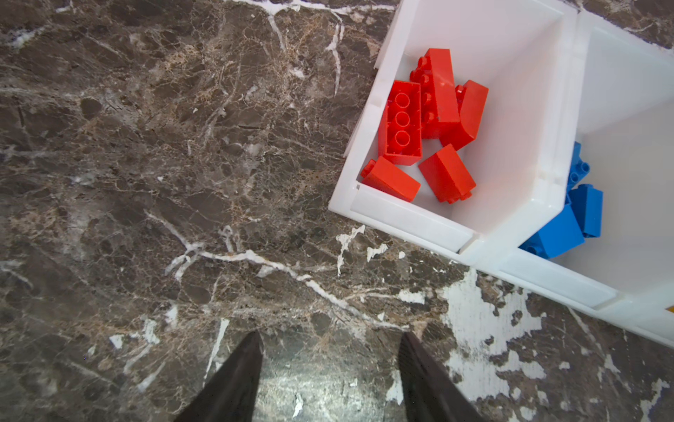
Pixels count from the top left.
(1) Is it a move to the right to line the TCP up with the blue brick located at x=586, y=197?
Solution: yes
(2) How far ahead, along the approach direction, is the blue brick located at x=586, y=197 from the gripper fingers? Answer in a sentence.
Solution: Measured along the approach axis, the fingertips are short of the blue brick located at x=586, y=197 by 12.0 centimeters.
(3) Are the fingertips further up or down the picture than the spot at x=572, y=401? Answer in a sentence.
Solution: The fingertips are further up in the picture.
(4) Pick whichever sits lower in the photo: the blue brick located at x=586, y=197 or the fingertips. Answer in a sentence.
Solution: The fingertips are lower in the photo.
